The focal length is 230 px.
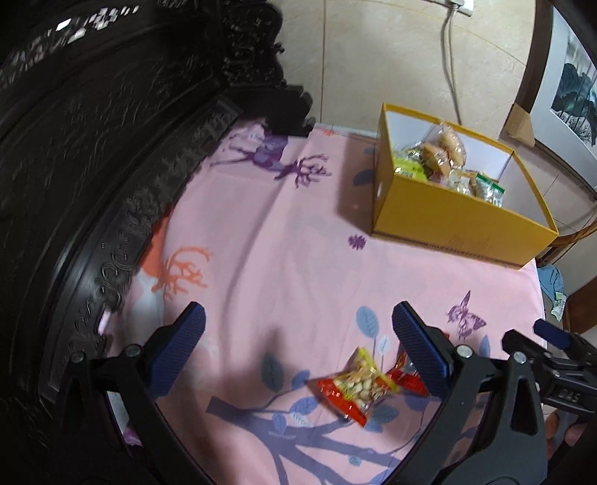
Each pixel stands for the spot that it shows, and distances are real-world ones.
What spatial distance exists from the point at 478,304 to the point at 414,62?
18.83 inches

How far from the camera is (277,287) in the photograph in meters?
0.29

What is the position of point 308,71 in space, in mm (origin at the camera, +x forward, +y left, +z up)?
(417, -23, 374)

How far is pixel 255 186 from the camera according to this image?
38.8cm

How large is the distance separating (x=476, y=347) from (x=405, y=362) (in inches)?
4.96

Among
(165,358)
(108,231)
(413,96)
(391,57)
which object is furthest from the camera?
(413,96)

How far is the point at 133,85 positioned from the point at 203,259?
275mm

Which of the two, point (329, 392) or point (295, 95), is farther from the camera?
point (295, 95)

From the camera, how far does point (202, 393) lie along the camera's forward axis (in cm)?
20.4

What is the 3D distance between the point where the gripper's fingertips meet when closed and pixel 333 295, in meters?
0.16

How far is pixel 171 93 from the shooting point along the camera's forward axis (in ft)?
0.91

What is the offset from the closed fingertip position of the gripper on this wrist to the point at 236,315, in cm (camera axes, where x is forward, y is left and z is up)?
(13.2, 7.5, -6.1)

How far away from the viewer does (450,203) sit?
0.753 feet

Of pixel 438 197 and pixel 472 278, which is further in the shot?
pixel 472 278

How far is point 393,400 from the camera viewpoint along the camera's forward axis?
0.20m

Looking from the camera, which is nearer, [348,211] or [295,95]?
[348,211]

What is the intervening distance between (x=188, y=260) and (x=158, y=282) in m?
0.06

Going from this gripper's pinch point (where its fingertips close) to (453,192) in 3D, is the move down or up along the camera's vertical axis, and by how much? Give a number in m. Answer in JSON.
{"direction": "up", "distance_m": 0.087}

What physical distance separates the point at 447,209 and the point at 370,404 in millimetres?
248

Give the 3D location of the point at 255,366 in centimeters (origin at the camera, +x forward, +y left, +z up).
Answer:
(22.9, 4.8, -14.7)

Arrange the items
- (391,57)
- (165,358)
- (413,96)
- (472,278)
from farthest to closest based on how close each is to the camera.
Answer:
(413,96), (391,57), (472,278), (165,358)

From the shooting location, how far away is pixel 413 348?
0.282 feet

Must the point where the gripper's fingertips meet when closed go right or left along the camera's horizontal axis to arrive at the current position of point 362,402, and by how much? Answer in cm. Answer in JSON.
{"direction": "right", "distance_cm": 6.5}

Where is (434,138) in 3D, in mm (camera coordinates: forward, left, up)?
(366, -270, 195)

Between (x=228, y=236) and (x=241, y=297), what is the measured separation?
0.326 feet

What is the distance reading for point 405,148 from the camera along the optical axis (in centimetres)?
41.0

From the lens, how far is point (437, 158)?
29.5 cm
